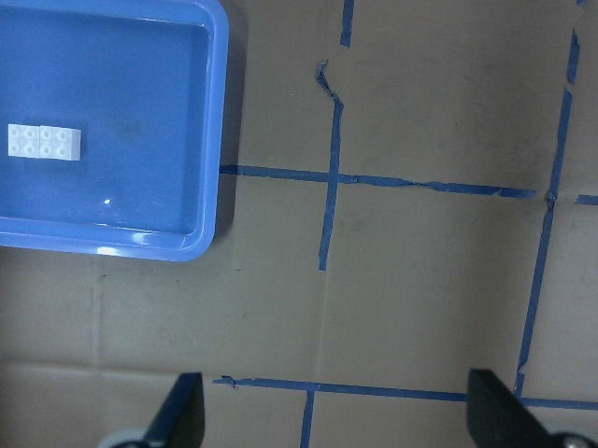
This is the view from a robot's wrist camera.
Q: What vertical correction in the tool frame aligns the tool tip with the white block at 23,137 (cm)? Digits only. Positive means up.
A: 11.3
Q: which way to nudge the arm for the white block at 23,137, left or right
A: left
